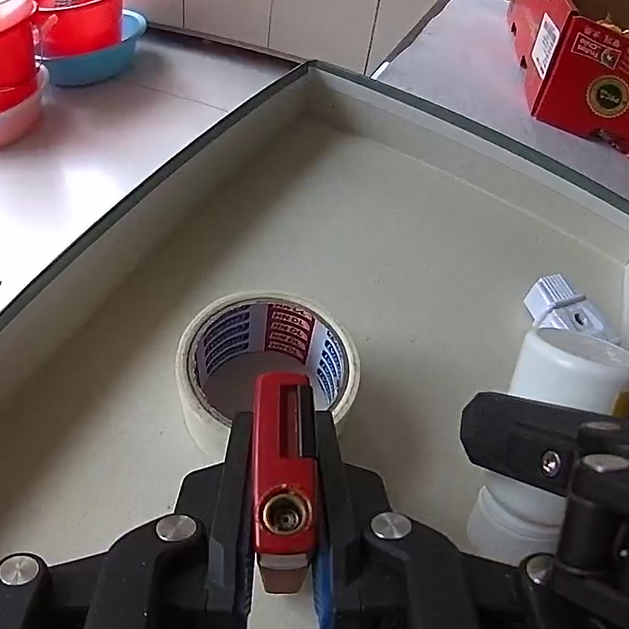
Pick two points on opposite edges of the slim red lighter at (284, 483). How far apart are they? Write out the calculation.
Real span ≈ 1.1 cm
Endpoints: (252, 483), (319, 483)
Span in pixels = 319 − 252 = 67 px
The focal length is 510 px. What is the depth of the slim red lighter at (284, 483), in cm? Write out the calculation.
Distance from the camera = focal length × real span ÷ span in pixels = 510 × 1.1 ÷ 67 = 8.4 cm
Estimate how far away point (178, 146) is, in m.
1.121
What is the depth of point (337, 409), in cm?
13.3
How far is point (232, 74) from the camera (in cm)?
132.6
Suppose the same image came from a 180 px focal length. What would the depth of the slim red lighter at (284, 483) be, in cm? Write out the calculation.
Distance from the camera = focal length × real span ÷ span in pixels = 180 × 1.1 ÷ 67 = 3.0 cm
